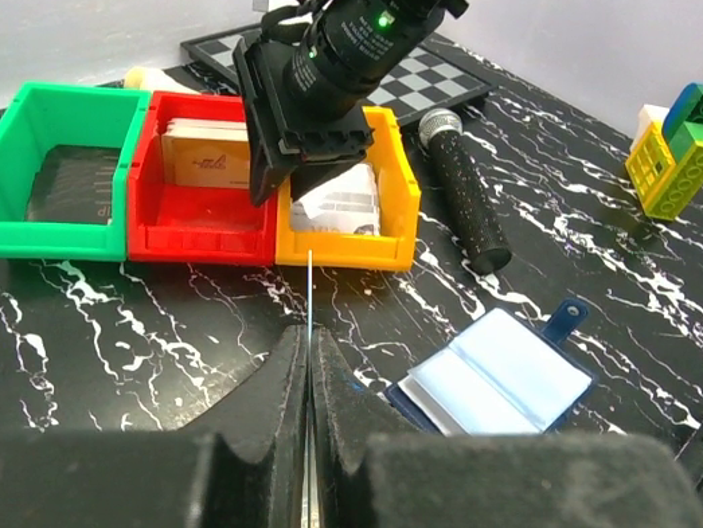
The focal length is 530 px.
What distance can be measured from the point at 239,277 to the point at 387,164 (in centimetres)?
17.8

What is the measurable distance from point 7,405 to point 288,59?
313 millimetres

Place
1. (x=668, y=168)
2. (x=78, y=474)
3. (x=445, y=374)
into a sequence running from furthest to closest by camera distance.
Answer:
1. (x=668, y=168)
2. (x=445, y=374)
3. (x=78, y=474)

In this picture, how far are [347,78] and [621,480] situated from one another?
33.1 cm

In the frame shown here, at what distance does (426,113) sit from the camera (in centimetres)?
67.2

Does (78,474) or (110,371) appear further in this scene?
(110,371)

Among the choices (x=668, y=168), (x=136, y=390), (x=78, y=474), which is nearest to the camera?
(x=78, y=474)

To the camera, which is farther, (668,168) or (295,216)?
(668,168)

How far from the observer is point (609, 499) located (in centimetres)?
3.2

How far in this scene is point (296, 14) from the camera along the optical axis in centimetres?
38.0

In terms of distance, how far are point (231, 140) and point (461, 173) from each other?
0.784 feet

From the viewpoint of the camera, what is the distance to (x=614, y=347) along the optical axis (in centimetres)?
47.8

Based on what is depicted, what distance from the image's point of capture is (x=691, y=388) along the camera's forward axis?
18.08 inches

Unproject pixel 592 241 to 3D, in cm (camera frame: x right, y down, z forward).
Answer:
(25.6, -2.4, 57.8)

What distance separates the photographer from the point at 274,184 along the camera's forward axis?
400 mm

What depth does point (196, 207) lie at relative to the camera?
1.683ft

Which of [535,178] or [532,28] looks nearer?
[535,178]

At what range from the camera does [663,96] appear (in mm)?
728

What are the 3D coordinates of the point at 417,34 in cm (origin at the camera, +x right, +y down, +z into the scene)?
(3.7, -13.1, 30.6)

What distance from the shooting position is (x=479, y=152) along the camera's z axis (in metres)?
0.666

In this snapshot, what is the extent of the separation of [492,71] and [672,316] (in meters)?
0.479

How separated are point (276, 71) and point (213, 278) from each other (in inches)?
7.26

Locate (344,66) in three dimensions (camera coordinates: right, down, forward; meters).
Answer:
(-0.004, -0.123, 0.330)
